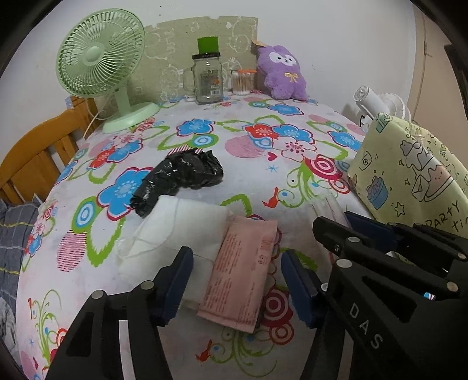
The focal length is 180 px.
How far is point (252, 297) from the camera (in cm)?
10.7
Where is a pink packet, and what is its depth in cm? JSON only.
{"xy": [231, 302], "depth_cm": 10.5}
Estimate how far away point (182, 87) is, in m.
0.470
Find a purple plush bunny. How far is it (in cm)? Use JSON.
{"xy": [280, 67], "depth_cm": 39.4}
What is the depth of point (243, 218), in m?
0.159
